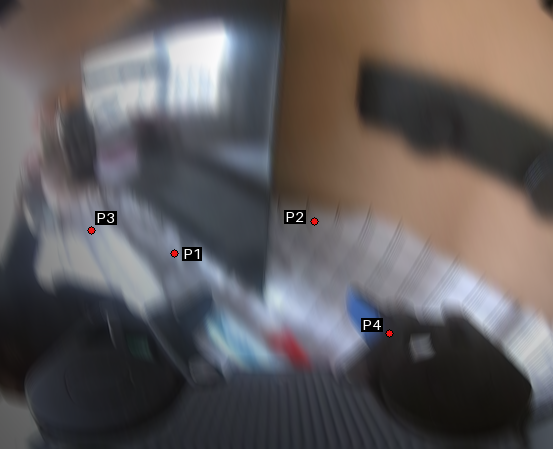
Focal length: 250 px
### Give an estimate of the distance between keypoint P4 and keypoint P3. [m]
~0.681 meters.

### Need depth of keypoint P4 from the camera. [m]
~0.071 meters.

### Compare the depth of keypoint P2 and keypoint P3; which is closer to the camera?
Keypoint P2.

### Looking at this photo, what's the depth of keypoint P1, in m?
~0.500 meters.

